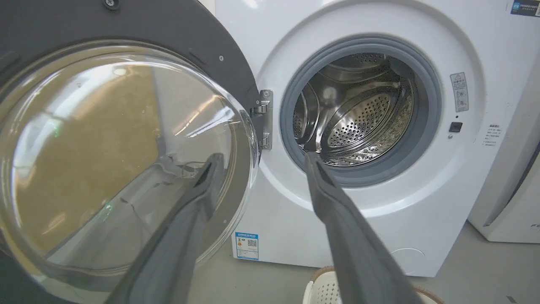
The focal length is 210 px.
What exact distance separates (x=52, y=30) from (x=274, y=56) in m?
0.335

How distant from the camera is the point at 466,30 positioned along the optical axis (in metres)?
0.343

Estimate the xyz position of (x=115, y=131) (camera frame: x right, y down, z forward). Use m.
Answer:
(-0.159, -0.017, 0.213)

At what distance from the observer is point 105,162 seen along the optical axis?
0.211 m

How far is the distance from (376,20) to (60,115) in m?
0.483

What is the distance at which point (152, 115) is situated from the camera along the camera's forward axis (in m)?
0.227

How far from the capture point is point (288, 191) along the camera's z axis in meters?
0.539

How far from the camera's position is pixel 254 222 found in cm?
58.1

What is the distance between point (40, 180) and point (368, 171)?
562mm

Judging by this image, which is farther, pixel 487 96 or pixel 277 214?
pixel 277 214

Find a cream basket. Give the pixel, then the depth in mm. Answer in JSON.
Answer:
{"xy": [320, 286], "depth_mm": 479}

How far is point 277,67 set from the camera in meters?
0.432

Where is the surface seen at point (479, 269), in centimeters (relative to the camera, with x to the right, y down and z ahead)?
(68.7, 39.7, 61.3)

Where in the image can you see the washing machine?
(379,227)

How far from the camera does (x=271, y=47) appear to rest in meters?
0.405

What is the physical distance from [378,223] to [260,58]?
492 millimetres

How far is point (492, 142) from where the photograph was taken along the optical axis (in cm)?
40.5

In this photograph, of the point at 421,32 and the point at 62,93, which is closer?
the point at 62,93
